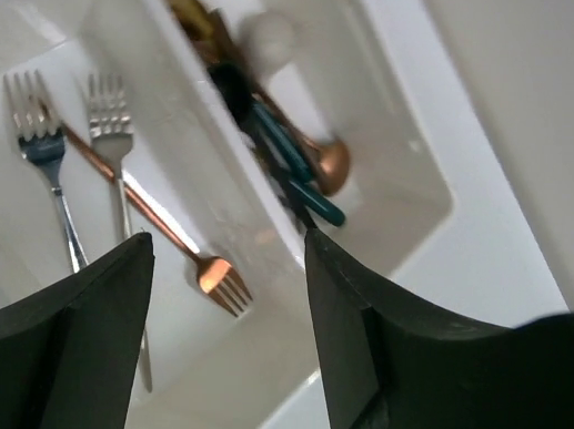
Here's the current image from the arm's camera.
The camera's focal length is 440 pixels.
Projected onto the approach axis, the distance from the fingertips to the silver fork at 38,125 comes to 12.3 cm.
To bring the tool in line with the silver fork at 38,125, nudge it left.
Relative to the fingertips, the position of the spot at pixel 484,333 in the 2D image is lower.
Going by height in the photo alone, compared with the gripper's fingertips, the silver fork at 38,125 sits higher.
